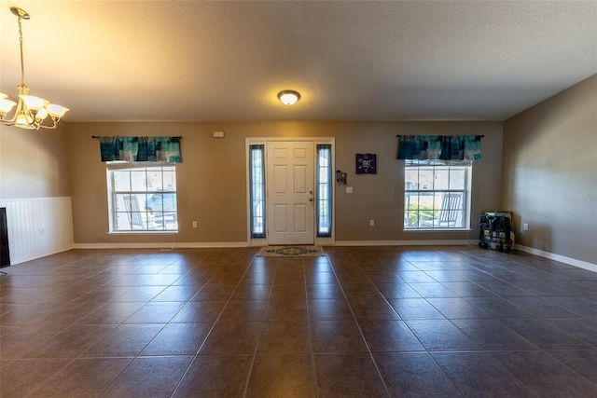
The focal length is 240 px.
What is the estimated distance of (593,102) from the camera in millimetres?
3135

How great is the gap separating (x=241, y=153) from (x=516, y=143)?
196 inches

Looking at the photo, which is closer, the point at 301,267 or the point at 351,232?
the point at 301,267

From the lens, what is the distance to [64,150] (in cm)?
438

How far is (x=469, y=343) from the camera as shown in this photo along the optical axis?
170 cm

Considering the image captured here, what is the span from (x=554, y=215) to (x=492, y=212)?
0.86 m

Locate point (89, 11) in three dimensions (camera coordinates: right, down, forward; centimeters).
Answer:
(-179, -161, 207)

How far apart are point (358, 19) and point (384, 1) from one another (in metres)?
0.25

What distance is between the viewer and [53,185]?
417cm

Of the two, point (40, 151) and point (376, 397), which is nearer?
point (376, 397)

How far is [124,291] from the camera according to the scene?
2611 mm

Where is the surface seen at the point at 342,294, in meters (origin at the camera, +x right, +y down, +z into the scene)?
(0.46, 0.99, 2.51)

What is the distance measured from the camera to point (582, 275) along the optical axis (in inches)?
117

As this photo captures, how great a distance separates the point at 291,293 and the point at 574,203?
4.13 metres

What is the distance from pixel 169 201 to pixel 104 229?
4.21 feet

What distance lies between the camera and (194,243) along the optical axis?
457 centimetres

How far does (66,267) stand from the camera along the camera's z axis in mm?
3377

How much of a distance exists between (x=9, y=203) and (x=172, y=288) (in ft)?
10.0

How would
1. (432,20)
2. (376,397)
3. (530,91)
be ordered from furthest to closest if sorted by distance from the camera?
(530,91)
(432,20)
(376,397)

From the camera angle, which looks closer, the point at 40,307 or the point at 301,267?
the point at 40,307

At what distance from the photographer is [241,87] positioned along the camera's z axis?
3.33 meters

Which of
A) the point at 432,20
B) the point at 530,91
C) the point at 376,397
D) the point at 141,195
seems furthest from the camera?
the point at 141,195

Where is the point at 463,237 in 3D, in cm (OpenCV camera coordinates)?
(319, 74, 468)
